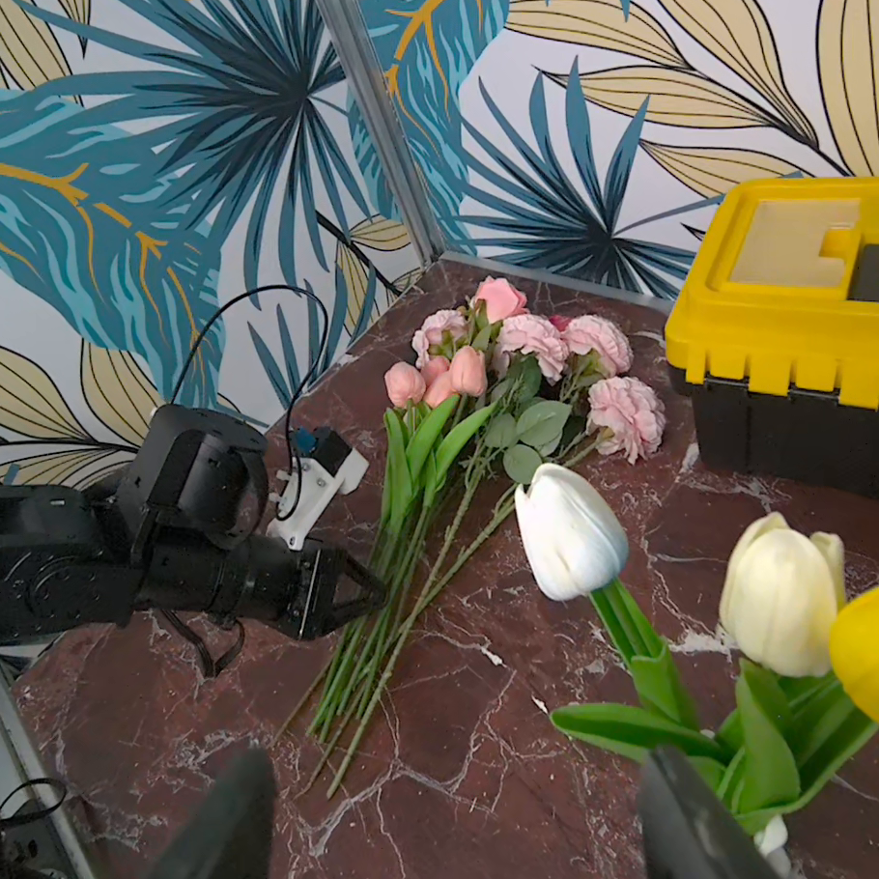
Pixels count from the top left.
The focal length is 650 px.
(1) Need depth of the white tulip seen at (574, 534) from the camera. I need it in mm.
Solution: approx. 220mm
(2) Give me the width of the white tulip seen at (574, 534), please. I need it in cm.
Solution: approx. 3.2cm
